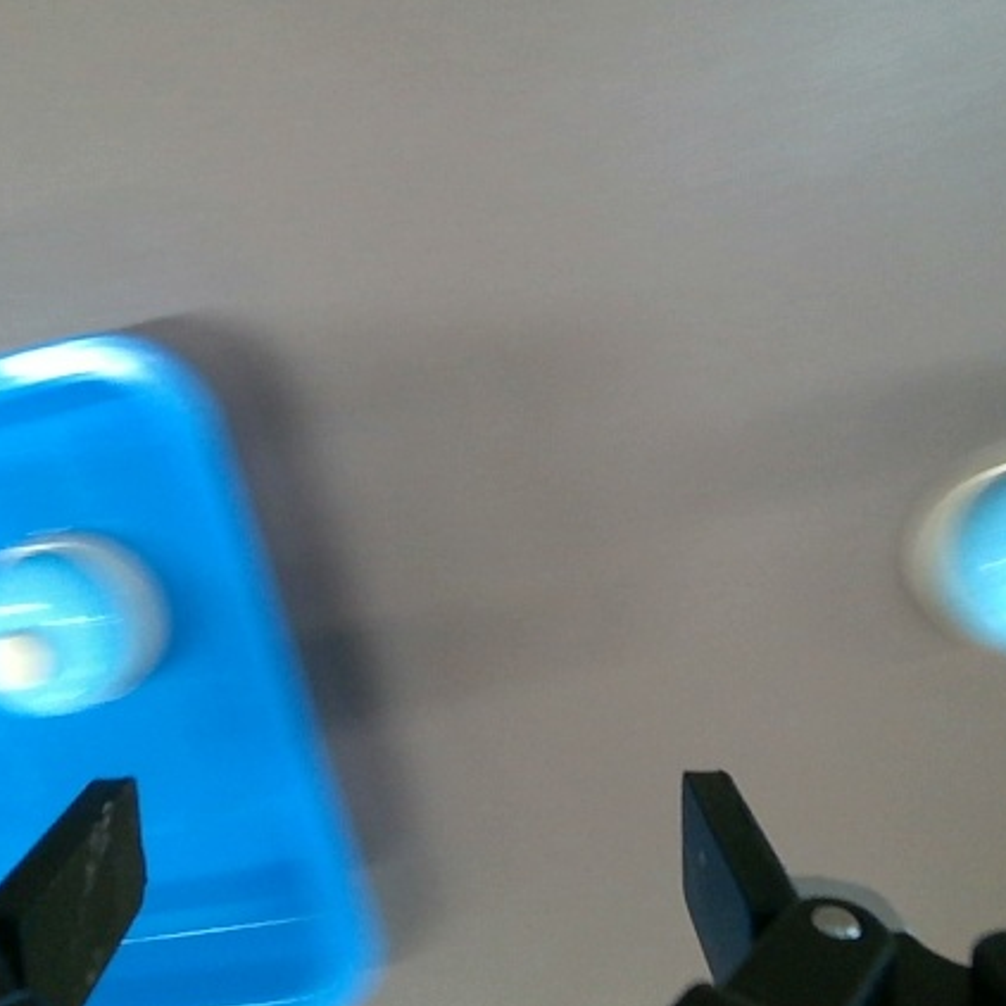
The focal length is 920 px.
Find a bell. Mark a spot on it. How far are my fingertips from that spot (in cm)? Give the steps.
Where the fingertips would meet: at (411, 790), depth ≈ 16.4 cm
Bell: at (58, 624), depth ≈ 30.3 cm
Forward = object depth − fingertip depth = 30.3 − 16.4 = 13.9 cm
Right of the fingertips ≈ -12.6 cm
Down from the fingertips ≈ -0.4 cm
Distance = √(forward² + right² + down²) = √(13.9² + (-12.6)² + (-0.4)²) = 18.8 cm
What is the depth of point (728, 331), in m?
0.291
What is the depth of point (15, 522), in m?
0.333
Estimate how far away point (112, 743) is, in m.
0.351
